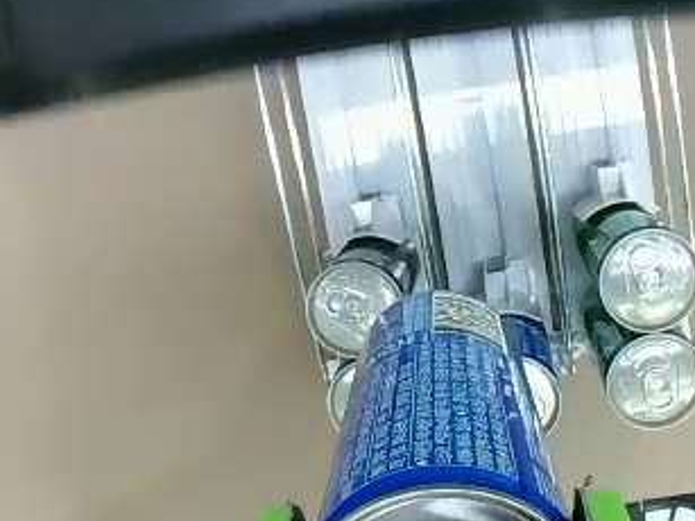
Q1. Which lies at the greater depth: the spot at (562, 359) or the can at (447, 501)?
A1. spot at (562, 359)

Q2. Which lies at the greater depth: the spot at (195, 252) or the spot at (379, 460)?
A2. spot at (195, 252)

Q3. Which lies at the greater depth: the spot at (220, 442) or the spot at (653, 98)?
A3. spot at (220, 442)

Q4. What depth does the camera see the spot at (175, 125) at (centimeters)? Leave out the unit.
A4. 55

Q5. camera to the spot at (460, 248) distance pls
Give it in centimeters. Leave out the unit.
A5. 53

Q6. From the spot at (195, 252), how far is the can at (447, 501) (centimeters)? Leave out the unit.
A6. 45

Q7. How far from the spot at (562, 359) is the spot at (653, 98) (centimeters)? Leave out the unit.
A7. 18

Q8. how far between the spot at (460, 248) and the spot at (379, 460)
Give it in centimeters. Leave out the unit.
A8. 39

